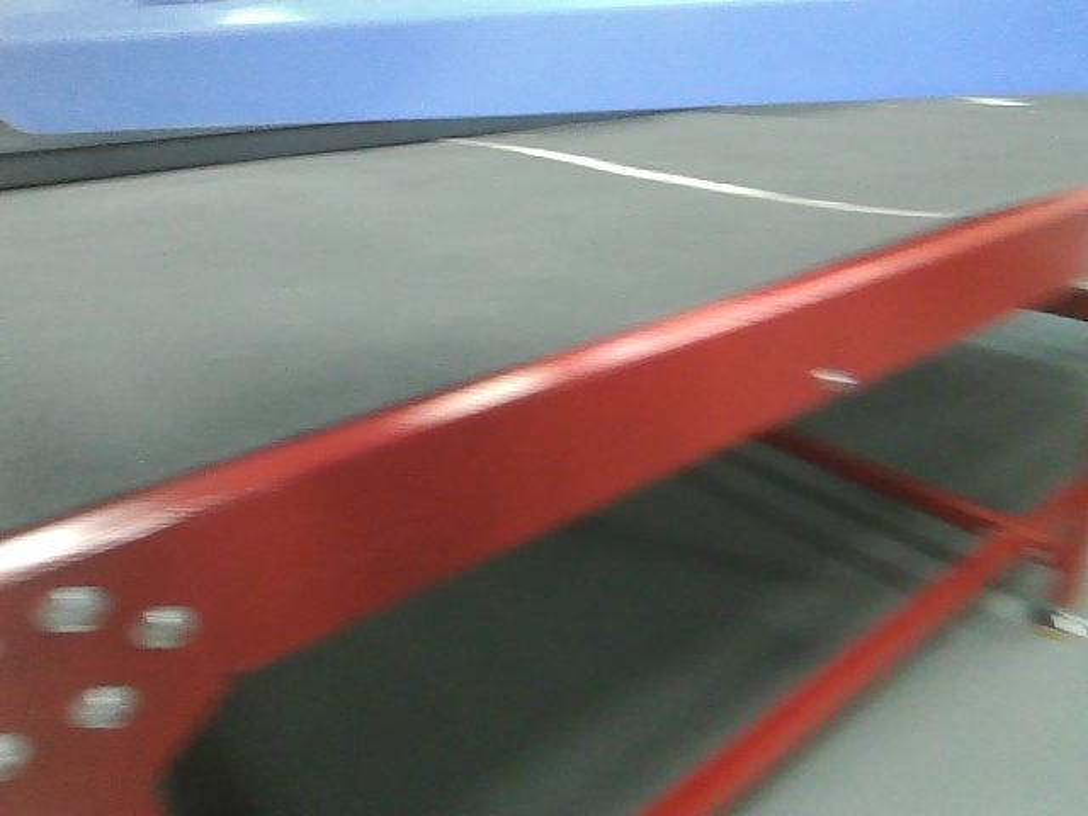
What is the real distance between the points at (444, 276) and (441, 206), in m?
0.278
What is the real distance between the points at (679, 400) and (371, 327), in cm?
22.6
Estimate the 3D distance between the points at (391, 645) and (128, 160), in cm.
96.5
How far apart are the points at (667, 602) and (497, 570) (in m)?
1.125
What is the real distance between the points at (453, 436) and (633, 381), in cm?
11.5
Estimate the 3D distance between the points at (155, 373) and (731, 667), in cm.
110.7
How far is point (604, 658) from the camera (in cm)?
137.4
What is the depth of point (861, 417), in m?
0.585
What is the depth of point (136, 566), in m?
0.324
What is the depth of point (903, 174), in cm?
101.7
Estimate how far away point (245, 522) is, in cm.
35.0
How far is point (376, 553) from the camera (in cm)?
38.2
